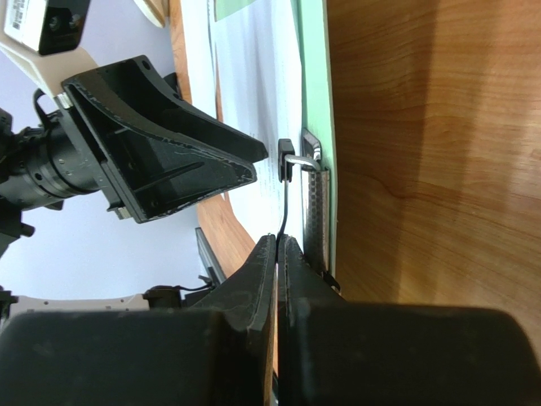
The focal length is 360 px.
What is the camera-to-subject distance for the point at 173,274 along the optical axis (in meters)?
0.957

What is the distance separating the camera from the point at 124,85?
0.245 m

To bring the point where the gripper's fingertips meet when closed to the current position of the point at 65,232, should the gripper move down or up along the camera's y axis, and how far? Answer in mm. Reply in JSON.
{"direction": "down", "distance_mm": 50}

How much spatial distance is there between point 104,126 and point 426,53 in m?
0.184

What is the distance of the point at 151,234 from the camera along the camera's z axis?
0.912m

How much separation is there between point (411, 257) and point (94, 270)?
0.898 metres

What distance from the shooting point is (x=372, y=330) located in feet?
0.107

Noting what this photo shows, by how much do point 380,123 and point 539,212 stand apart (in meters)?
0.069

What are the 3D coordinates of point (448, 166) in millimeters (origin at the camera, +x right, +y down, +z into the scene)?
(57, -12, 114)

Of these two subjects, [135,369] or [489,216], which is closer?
[135,369]

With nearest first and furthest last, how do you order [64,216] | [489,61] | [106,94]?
1. [489,61]
2. [106,94]
3. [64,216]

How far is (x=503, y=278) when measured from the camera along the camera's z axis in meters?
0.102

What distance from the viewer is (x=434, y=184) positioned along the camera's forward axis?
0.398 feet

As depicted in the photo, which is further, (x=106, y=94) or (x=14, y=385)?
(x=106, y=94)

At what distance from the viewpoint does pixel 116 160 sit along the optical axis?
0.226m

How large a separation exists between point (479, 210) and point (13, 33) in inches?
9.27

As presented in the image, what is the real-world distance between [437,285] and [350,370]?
113mm

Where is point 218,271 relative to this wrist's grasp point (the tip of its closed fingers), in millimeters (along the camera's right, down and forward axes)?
(-102, 116, 558)

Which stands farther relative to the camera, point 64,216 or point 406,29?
point 64,216

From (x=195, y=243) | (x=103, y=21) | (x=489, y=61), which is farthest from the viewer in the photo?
(x=195, y=243)

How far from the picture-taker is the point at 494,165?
0.099 meters

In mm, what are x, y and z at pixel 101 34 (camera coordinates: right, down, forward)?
(-360, -360, 772)

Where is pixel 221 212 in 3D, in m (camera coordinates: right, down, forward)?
(-0.071, 0.014, 0.535)

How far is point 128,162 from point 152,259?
2.447 ft

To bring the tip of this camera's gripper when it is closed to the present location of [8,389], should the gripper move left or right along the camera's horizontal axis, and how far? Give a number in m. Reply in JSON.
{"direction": "left", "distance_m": 0.023}

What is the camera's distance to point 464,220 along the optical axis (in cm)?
11.2

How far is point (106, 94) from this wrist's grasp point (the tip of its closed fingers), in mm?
145
